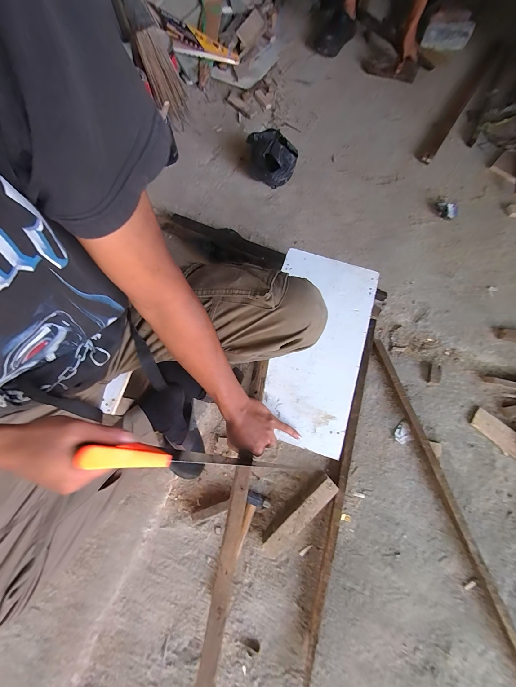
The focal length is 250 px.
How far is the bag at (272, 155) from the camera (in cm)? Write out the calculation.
Opposite edges: (272, 128), (272, 189)
Real size ~ 21.7 cm
Apparent size = 189 - 128 = 61 px
Depth = focal length * real size / apparent size = 250 * 21.7 / 61 = 88.9 cm
